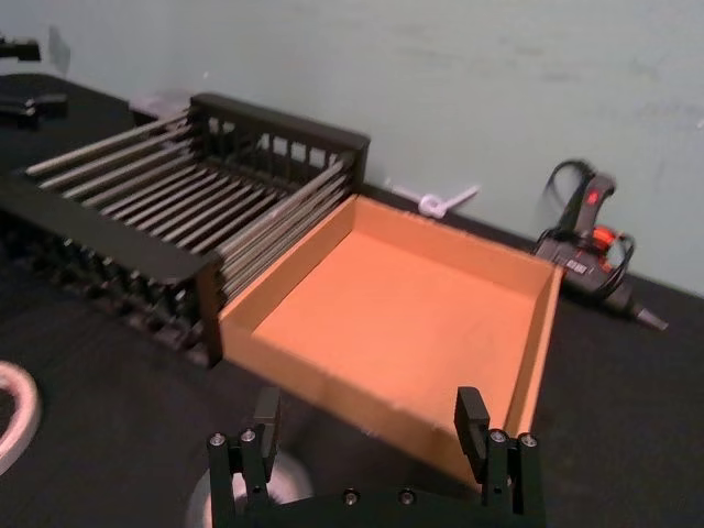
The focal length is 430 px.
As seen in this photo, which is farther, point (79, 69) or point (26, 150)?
point (79, 69)

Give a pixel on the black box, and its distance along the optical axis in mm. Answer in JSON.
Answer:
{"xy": [105, 226], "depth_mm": 268}

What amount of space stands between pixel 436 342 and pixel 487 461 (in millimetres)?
189

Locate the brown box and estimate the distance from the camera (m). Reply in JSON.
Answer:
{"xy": [407, 319], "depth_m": 0.353}

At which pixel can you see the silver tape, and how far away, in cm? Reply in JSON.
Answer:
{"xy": [288, 484], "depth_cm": 23.0}

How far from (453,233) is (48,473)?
336 mm

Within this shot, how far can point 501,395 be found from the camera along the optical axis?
0.995 feet

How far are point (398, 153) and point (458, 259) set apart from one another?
16.7cm

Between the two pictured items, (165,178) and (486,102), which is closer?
(486,102)

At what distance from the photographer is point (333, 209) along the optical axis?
42.2 cm

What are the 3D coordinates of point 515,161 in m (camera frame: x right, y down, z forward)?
(0.163, -0.112, 0.440)

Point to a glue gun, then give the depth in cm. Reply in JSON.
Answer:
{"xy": [589, 235], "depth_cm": 37.9}

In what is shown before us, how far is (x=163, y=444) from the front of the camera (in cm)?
25.3

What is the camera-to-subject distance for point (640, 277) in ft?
1.412

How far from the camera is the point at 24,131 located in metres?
0.570

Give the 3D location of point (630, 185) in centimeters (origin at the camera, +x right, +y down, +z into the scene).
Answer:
(25.4, -7.9, 39.5)

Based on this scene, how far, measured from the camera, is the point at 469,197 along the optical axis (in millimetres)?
485

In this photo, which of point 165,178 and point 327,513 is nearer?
point 327,513

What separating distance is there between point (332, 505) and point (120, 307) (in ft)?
0.864

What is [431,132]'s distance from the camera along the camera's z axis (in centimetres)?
47.1

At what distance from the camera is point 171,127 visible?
463 mm
